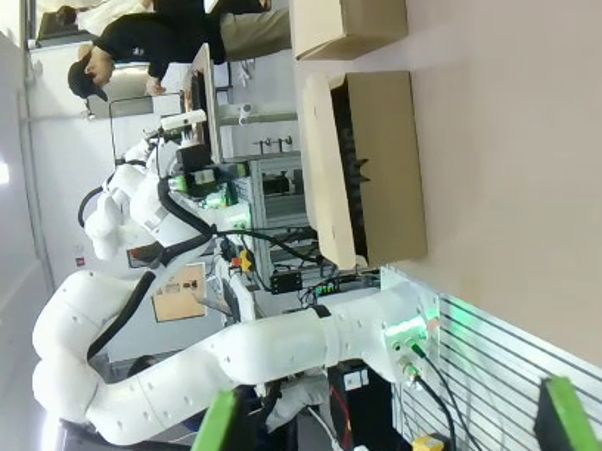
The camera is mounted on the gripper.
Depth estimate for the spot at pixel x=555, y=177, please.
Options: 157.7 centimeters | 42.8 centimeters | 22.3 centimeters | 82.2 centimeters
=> 42.8 centimeters
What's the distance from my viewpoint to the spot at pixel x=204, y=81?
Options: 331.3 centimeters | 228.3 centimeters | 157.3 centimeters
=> 228.3 centimeters
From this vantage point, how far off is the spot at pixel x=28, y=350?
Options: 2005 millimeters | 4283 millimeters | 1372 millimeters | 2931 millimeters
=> 4283 millimeters
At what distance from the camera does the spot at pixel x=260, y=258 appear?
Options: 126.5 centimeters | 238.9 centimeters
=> 238.9 centimeters
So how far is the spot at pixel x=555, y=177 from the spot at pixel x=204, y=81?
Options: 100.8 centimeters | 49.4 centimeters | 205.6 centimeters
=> 205.6 centimeters
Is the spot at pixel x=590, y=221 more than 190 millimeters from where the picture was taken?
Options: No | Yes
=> Yes
